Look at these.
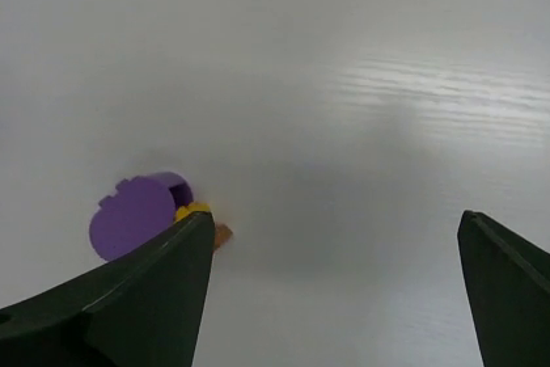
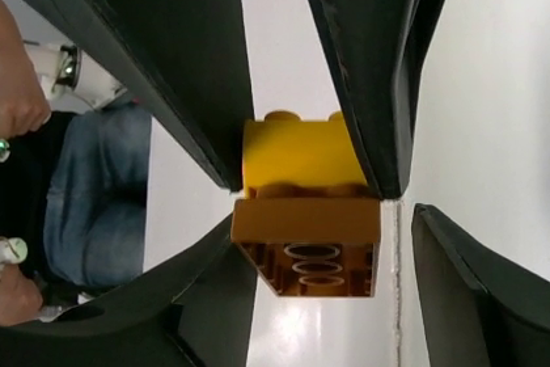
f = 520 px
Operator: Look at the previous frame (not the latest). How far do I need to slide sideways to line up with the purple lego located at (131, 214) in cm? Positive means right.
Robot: -12.8
